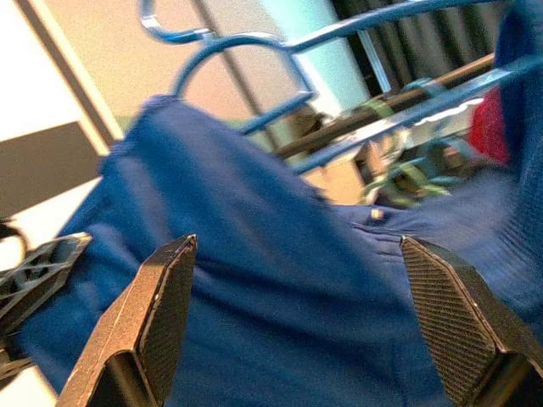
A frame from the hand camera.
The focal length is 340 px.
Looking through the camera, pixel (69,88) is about 81 cm away.
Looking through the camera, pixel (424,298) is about 10 cm away.
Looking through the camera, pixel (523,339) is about 7 cm away.
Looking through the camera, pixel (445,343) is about 8 cm away.
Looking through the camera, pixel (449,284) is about 8 cm away.
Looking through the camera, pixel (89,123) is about 82 cm away.
